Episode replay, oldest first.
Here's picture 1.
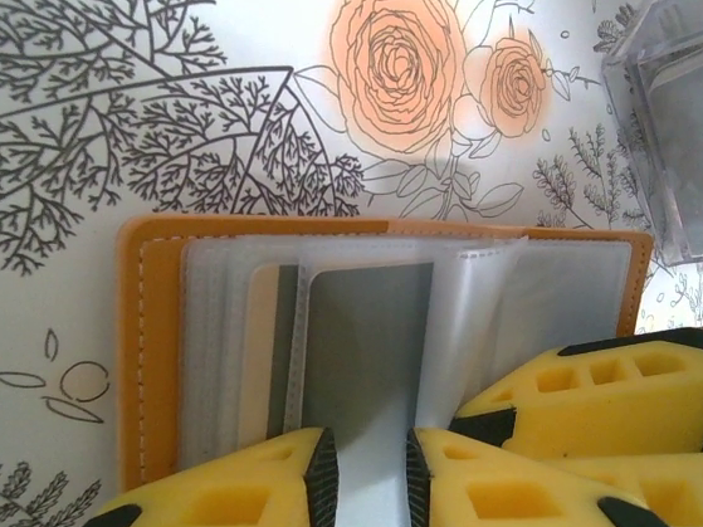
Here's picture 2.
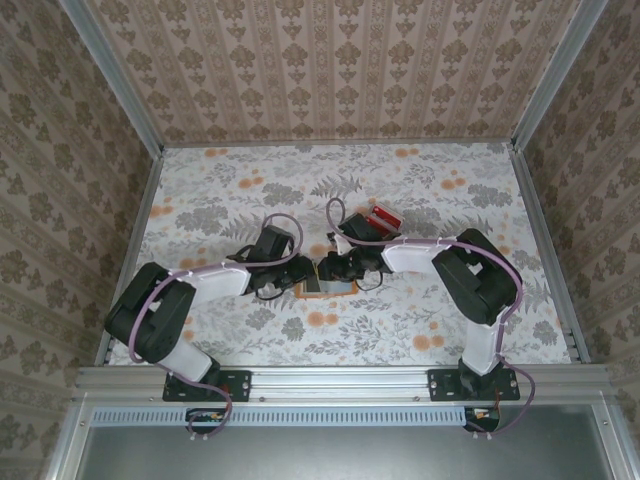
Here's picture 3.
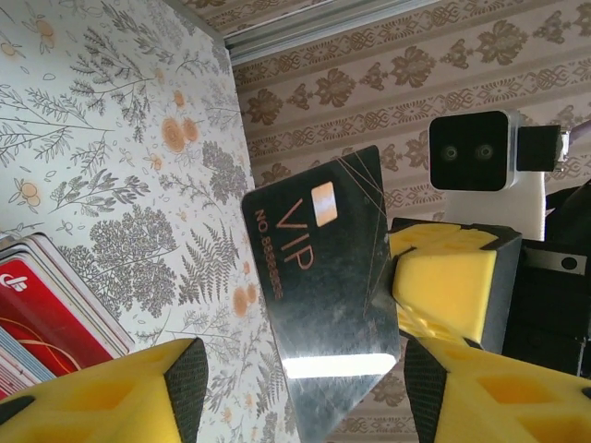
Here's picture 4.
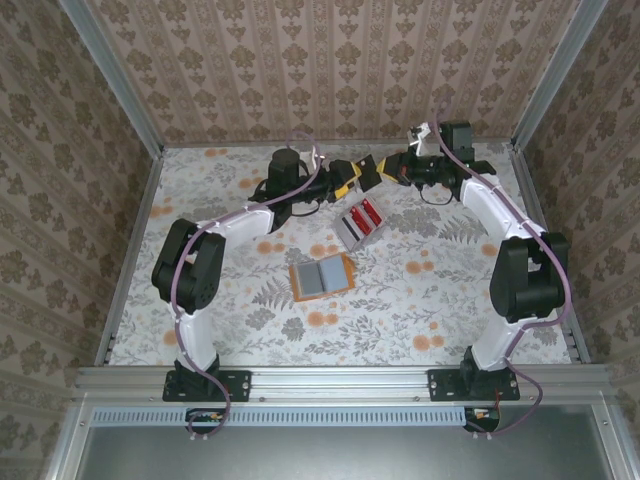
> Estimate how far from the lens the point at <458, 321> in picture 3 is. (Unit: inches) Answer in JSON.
{"value_in": 4.9}
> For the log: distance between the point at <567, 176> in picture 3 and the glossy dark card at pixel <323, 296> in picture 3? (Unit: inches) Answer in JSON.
{"value_in": 22.8}
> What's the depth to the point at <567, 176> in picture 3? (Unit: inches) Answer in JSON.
{"value_in": 20.6}
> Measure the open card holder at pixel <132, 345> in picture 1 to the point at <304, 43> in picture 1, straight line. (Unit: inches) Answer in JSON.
{"value_in": 2.5}
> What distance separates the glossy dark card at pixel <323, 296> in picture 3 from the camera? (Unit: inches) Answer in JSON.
{"value_in": 4.1}
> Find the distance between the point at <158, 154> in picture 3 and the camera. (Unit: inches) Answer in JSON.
{"value_in": 15.1}
